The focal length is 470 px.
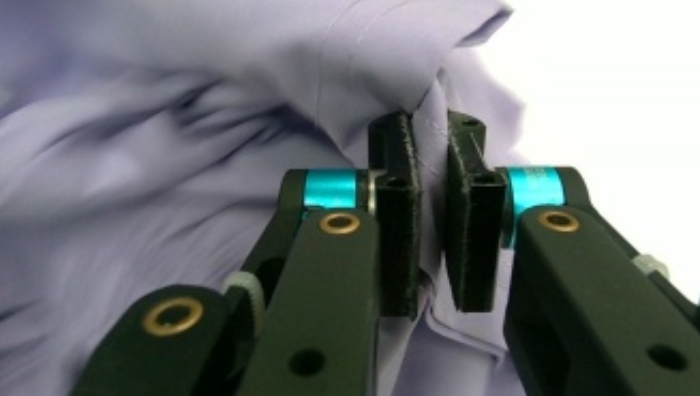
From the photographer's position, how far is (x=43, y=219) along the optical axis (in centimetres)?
14.3

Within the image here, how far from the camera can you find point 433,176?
0.100 meters

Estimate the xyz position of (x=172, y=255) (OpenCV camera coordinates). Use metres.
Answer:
(-0.054, 0.017, 0.147)

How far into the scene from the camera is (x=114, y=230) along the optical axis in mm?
147

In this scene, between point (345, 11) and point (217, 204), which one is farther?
point (217, 204)

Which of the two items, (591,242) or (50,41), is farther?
(50,41)

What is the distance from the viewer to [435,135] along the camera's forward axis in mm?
104

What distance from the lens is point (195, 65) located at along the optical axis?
0.152 meters

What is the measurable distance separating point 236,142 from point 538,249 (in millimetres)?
115

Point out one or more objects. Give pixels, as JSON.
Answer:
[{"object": "cloth", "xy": [253, 58]}]

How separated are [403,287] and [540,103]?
5.42 inches

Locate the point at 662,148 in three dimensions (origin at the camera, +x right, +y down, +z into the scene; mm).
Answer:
(127, -20, 179)

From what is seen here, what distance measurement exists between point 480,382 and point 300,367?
0.084 m

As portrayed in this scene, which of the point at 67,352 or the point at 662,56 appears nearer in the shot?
the point at 67,352

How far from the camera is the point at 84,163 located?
149 millimetres

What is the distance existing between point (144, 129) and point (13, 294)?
5.9 cm

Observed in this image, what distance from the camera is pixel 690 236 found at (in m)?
0.161

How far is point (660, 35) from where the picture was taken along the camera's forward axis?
8.17 inches
